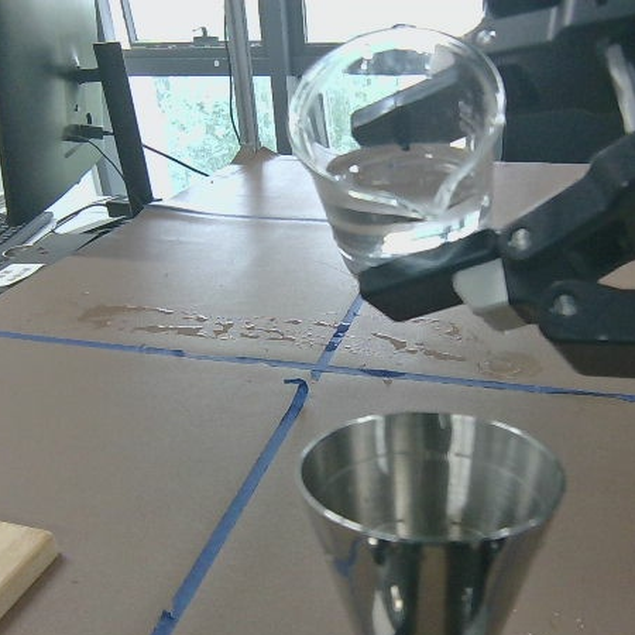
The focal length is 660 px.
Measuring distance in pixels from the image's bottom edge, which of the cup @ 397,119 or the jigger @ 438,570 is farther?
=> the cup
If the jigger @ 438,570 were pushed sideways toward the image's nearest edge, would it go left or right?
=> right
